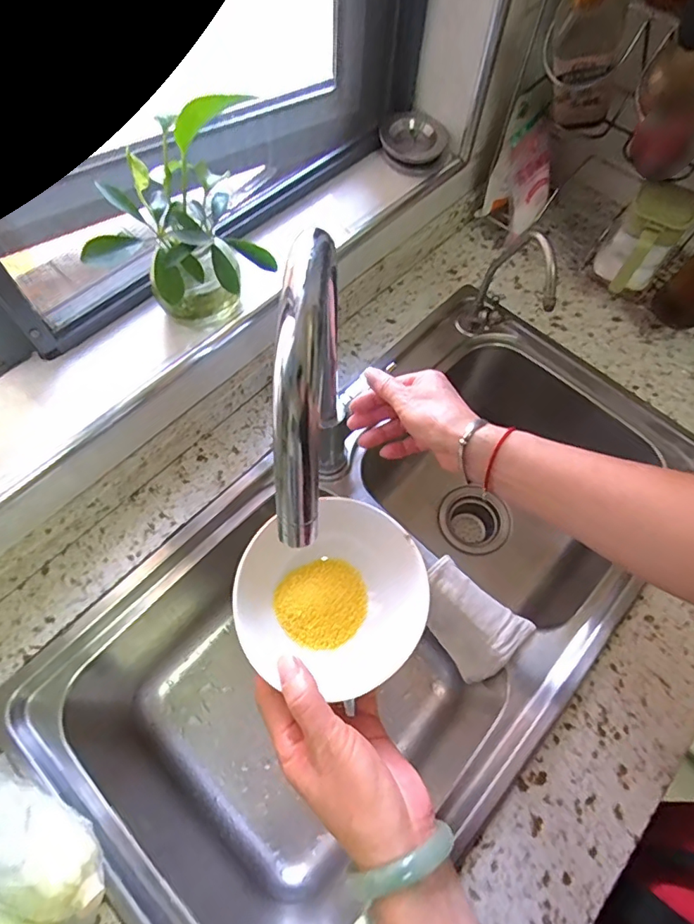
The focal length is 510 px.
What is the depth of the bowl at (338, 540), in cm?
37.1
